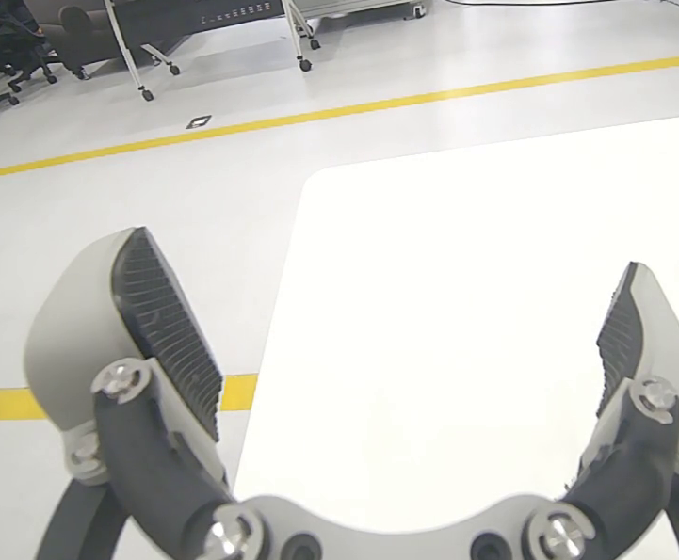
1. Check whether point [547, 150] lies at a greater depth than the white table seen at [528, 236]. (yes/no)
Yes
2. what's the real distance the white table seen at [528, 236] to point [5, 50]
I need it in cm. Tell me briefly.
A string stretched from the white table seen at [528, 236] to point [5, 50] would measure 467.9 cm.
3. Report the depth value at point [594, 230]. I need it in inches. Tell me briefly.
Point [594, 230] sits 13.7 in from the camera.
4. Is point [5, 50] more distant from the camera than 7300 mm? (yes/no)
No
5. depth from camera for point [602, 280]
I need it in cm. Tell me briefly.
The distance from the camera to point [602, 280] is 31.7 cm.
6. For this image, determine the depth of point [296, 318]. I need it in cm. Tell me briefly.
Along the camera's viewing axis, point [296, 318] is 38.2 cm out.
